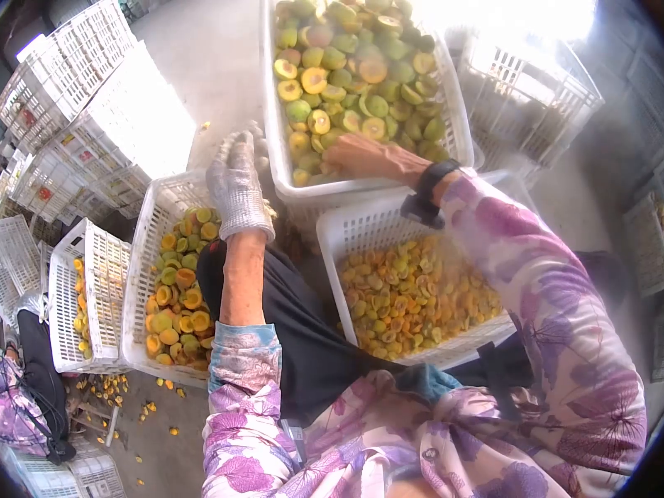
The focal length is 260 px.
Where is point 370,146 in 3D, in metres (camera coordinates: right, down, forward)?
(0.062, -0.160, 0.375)

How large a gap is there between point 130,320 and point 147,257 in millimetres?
177

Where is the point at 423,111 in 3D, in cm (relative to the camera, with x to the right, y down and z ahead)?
(18.4, -26.8, 42.9)

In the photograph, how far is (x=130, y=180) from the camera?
0.662 metres

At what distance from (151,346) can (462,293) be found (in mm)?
843

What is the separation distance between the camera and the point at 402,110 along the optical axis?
446mm

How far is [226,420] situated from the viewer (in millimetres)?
213

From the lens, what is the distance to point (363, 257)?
700 millimetres

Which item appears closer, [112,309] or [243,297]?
[243,297]

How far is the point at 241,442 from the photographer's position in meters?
0.189

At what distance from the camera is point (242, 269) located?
249 millimetres

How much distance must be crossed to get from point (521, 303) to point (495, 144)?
0.534 meters

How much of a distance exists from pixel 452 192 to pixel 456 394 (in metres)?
0.275

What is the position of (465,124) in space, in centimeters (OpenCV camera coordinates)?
(24.2, -21.7, 37.2)

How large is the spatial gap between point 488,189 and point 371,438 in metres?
0.317

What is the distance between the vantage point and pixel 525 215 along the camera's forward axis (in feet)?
0.695

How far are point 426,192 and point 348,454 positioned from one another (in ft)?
1.086

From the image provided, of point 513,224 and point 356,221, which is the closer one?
point 513,224

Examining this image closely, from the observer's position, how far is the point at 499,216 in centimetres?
23.6

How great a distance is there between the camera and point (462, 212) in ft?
0.916
